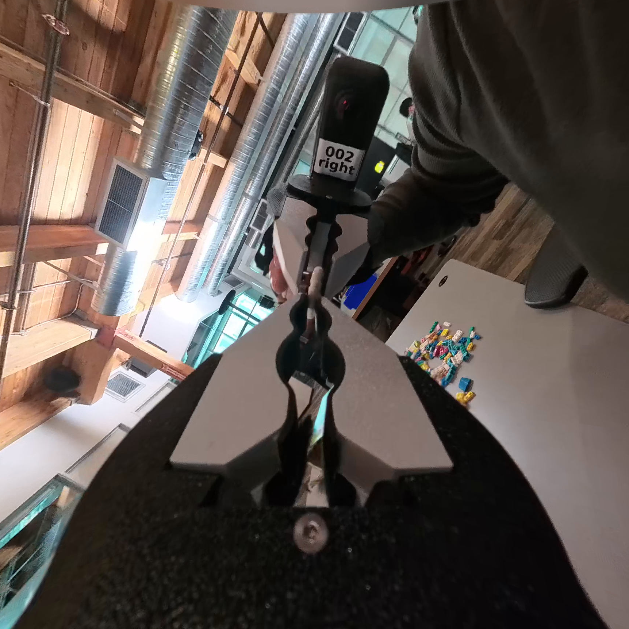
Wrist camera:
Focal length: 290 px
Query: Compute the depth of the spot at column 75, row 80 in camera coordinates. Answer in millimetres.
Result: roughly 2390 mm
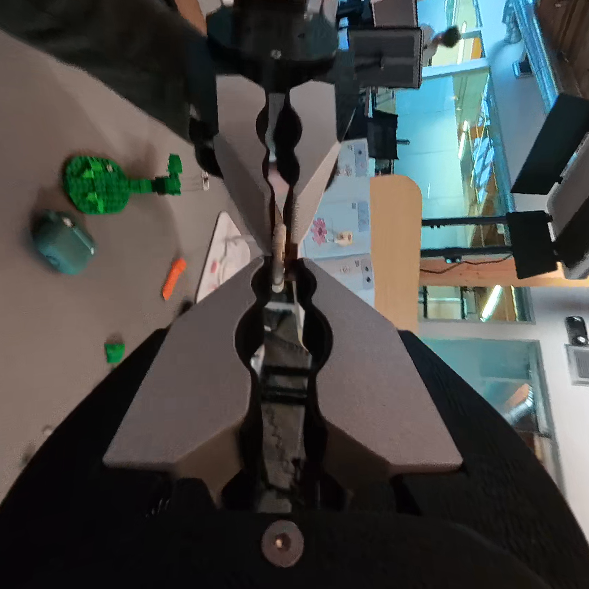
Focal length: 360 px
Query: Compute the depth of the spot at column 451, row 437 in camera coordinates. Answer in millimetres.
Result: roughly 70 mm
